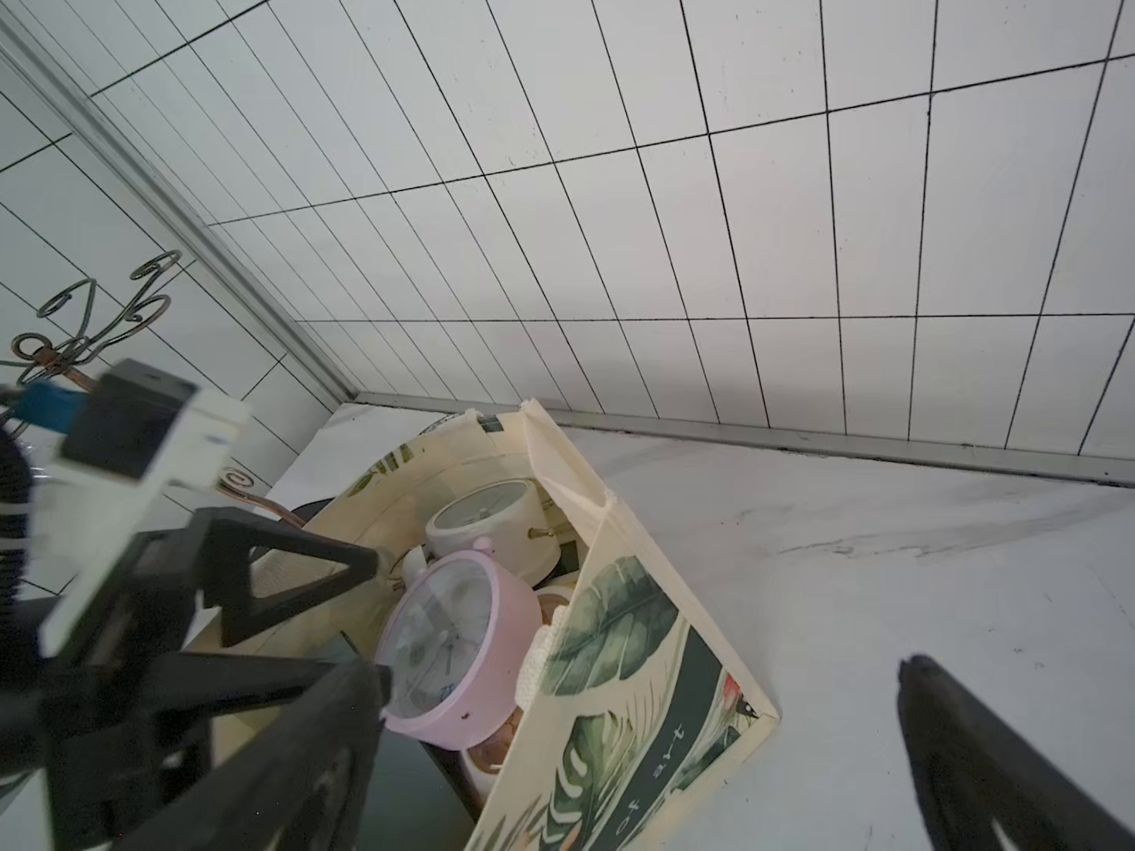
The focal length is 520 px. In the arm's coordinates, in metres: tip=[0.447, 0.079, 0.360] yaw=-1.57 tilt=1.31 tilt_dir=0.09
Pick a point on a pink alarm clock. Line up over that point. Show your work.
Pink alarm clock: pixel (461, 628)
Where the gripper would land: below the image
Offset right in the image ≈ -0.145 m
Offset up in the image ≈ 0.087 m
Image right, in the arm's axes = (cos(yaw), sin(yaw)) = (cos(-1.57), sin(-1.57)) = (0.001, -1.000)
Image up, in the arm's axes = (-sin(yaw), cos(yaw)) = (1.000, 0.001)
Move = offset right · image right + offset up · image up = -0.145 · (0.001, -1.000) + 0.087 · (1.000, 0.001) = (0.087, 0.145) m
New position = tip + move = (0.447, 0.079) + (0.087, 0.145) = (0.534, 0.224) m
Length of the move = √(0.087² + 0.145²) = 0.169 m
Lined up already (within 0.02 m)? 0.169 ≥ 0.02, so no
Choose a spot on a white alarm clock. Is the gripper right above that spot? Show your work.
White alarm clock: pixel (497, 512)
Where the gripper would land: below the image
Offset right in the image ≈ -0.138 m
Offset up in the image ≈ 0.154 m
Image right, in the arm's axes = (cos(yaw), sin(yaw)) = (cos(-1.57), sin(-1.57)) = (0.001, -1.000)
Image up, in the arm's axes = (-sin(yaw), cos(yaw)) = (1.000, 0.001)
Move = offset right · image right + offset up · image up = -0.138 · (0.001, -1.000) + 0.154 · (1.000, 0.001) = (0.154, 0.138) m
New position = tip + move = (0.447, 0.079) + (0.154, 0.138) = (0.601, 0.217) m
Length of the move = √(0.154² + 0.138²) = 0.207 m
Lined up (within 0.02 m)? 0.207 ≥ 0.02, so no
